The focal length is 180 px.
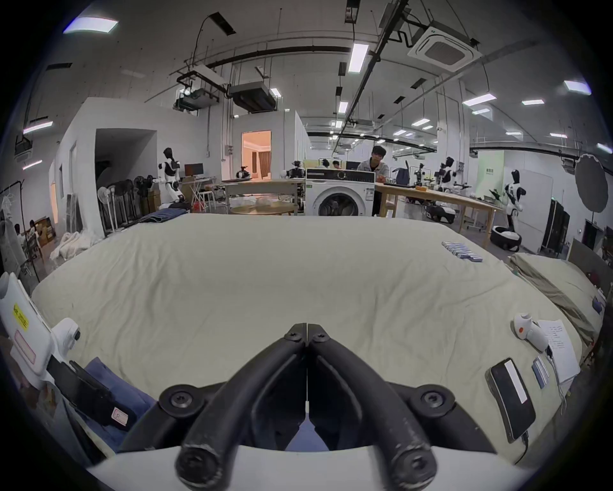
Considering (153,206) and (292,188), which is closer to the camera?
(292,188)

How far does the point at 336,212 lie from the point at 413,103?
779.1 cm

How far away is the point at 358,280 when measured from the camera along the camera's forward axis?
1.404ft

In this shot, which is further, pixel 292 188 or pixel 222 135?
pixel 222 135

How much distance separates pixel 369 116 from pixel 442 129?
3755 mm

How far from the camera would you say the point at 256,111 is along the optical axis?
16.397 ft

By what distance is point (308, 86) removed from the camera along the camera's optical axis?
6.201 meters

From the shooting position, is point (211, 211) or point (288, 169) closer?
point (211, 211)

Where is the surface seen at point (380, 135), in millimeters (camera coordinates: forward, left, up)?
(6986, -3450, 5128)

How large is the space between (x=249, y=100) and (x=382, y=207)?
527.6 centimetres

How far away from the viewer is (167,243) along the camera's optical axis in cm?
59.1

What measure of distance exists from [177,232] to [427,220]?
15.224ft

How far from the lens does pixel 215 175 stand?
17.614 feet

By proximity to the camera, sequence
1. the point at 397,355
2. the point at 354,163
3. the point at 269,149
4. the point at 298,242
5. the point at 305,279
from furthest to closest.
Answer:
the point at 354,163, the point at 269,149, the point at 298,242, the point at 305,279, the point at 397,355

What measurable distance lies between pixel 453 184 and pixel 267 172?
5.811 m

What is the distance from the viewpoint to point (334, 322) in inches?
12.12

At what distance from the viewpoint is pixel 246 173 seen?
350.9cm

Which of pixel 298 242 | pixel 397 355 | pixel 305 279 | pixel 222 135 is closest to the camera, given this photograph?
pixel 397 355

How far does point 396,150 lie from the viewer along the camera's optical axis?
6.715 metres

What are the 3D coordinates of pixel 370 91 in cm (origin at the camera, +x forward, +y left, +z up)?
(617.1, -300.9, 721.1)

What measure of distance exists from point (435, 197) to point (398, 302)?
152.4 cm

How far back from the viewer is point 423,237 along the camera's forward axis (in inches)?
28.06

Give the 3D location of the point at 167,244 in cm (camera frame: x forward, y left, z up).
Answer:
(58.1, 55.0, 0.5)
